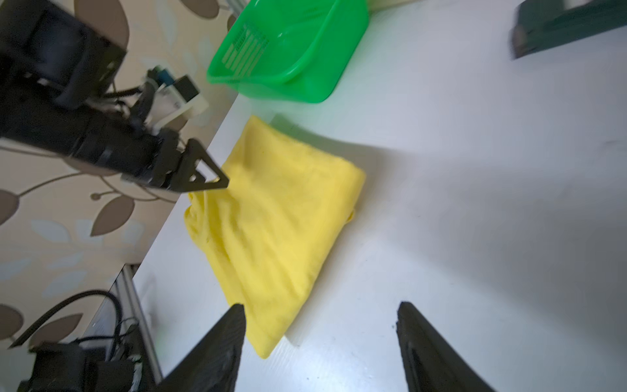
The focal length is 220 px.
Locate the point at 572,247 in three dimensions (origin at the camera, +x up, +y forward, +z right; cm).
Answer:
(-4.1, 16.7, 19.2)

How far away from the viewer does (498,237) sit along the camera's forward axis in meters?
0.193

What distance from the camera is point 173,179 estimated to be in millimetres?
262

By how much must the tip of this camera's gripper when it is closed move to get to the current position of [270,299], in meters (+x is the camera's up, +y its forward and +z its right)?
(-0.066, 0.156, -0.056)

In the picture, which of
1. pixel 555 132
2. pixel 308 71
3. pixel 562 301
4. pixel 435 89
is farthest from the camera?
pixel 308 71

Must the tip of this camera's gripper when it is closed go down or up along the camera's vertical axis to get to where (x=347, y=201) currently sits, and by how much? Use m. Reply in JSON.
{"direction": "up", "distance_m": 0.040}

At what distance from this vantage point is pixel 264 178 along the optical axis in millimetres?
339

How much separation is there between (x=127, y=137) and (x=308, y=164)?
203mm

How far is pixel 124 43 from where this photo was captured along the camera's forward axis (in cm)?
49.3

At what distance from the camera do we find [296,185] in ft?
0.957

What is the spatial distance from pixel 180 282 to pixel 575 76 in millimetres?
620

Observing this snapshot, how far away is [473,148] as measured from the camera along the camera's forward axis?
0.232m

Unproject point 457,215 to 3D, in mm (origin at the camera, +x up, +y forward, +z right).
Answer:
(-23, 216, 134)

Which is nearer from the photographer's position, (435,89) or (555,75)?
(555,75)

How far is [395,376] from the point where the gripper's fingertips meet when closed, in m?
0.157

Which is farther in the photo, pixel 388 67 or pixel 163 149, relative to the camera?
pixel 388 67

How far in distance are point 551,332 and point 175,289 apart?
1.731 feet

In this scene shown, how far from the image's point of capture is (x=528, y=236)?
0.600 ft

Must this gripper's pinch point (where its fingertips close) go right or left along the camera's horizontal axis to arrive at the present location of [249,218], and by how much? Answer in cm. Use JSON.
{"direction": "left", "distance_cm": 10.5}

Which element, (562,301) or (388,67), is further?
(388,67)

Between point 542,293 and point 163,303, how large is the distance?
0.560m

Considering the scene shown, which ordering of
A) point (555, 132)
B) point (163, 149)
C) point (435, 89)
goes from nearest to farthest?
1. point (555, 132)
2. point (163, 149)
3. point (435, 89)

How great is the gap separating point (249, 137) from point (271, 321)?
0.942 feet

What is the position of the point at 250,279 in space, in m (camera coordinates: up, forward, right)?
(-0.105, 0.277, -0.088)

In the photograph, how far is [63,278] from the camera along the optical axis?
51.2 cm

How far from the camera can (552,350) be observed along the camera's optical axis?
15.3 centimetres

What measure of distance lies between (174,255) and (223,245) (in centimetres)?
22.0
